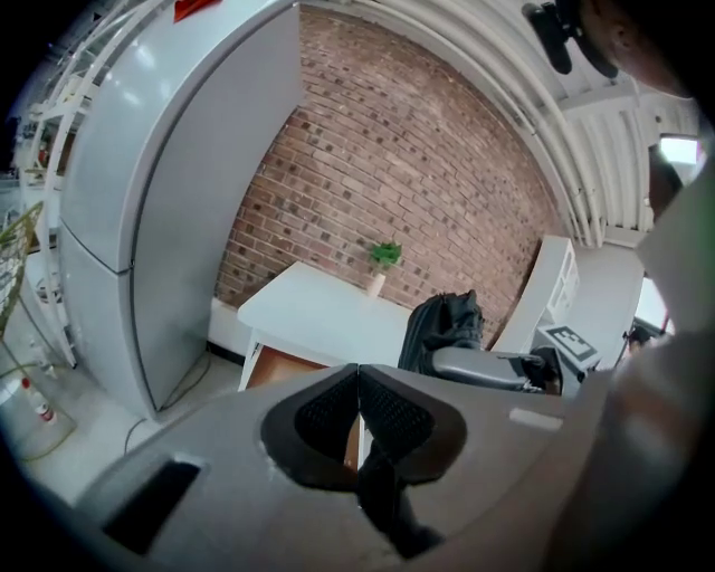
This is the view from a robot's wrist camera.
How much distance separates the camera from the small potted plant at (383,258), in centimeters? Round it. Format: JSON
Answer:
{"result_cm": 75}
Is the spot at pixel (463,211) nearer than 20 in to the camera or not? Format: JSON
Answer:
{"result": false}
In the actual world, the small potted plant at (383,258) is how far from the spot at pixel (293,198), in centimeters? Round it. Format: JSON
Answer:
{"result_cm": 51}
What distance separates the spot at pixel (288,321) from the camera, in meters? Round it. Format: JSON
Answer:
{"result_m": 0.32}
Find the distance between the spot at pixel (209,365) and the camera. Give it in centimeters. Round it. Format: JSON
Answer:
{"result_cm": 72}
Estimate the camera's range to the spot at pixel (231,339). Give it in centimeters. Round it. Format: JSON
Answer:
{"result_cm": 81}
